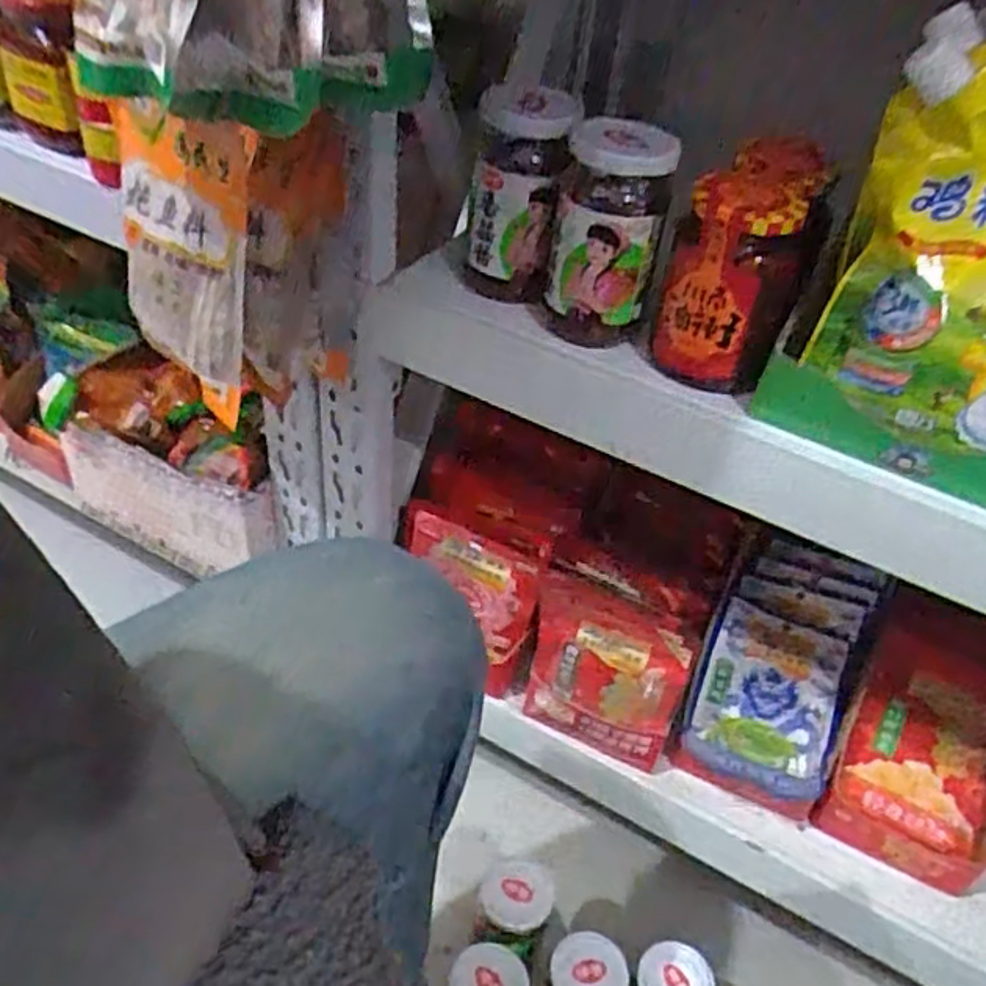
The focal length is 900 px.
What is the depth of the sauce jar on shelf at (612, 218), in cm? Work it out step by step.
Opposite edges: (632, 120), (589, 347)
Physical size ≈ 12.9 cm
Size in pixels = √((632 − 589)² + (347 − 120)²) = 231 px
Distance from the camera = focal length × physical size / size in pixels = 900 × 12.9 / 231 = 50.3 cm
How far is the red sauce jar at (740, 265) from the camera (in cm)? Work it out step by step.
Opposite edges: (790, 136), (689, 386)
Physical size ≈ 14.8 cm
Size in pixels = √((790 − 689)² + (386 − 136)²) = 270 px
Distance from the camera = focal length × physical size / size in pixels = 900 × 14.8 / 270 = 49.3 cm
